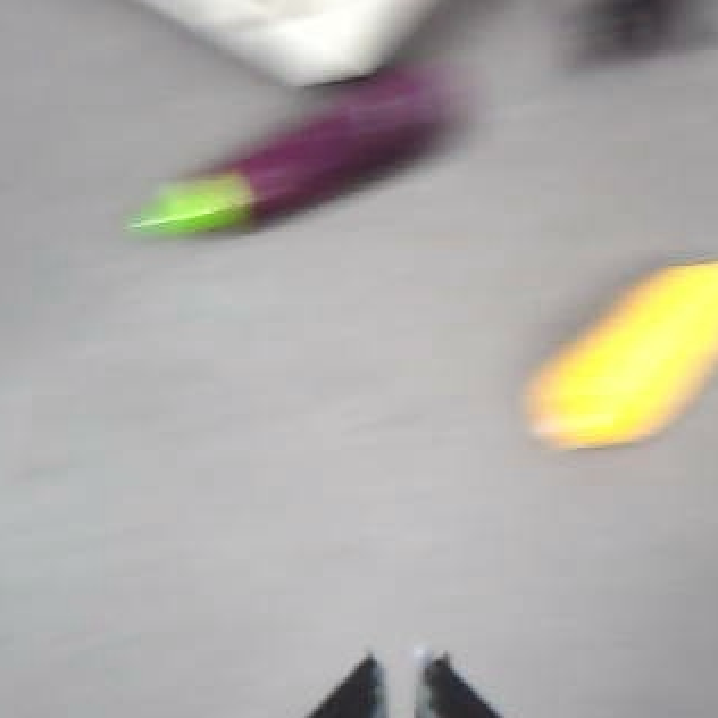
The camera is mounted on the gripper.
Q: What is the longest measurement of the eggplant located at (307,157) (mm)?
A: Best guess, 156 millimeters.
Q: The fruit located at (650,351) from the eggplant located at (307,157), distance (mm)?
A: About 189 millimeters.
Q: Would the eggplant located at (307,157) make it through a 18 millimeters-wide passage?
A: No
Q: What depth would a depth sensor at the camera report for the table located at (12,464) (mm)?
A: Maybe 438 millimeters.
